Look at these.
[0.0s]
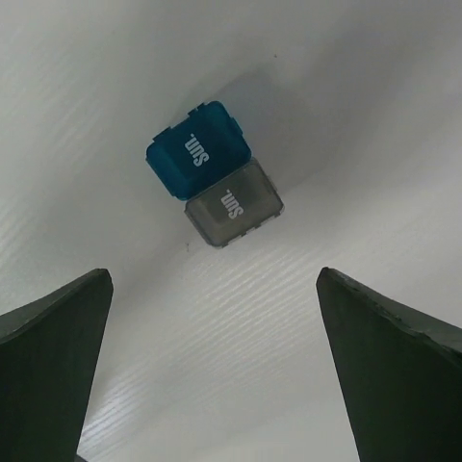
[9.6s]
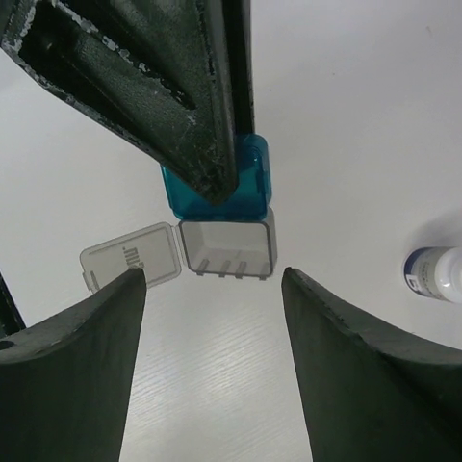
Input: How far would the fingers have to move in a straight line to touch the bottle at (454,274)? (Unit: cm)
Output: 25.5 cm in a straight line.
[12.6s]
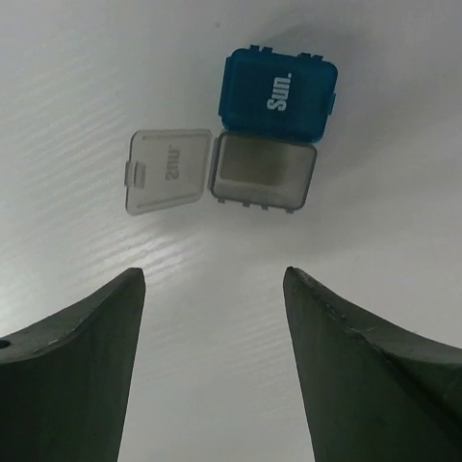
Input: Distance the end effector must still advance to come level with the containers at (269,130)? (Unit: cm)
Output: It's 3.5 cm.
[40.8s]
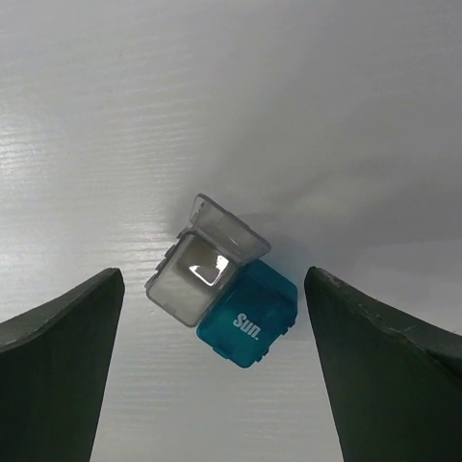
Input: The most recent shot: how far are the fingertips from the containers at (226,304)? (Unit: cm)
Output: 1.4 cm in a straight line.
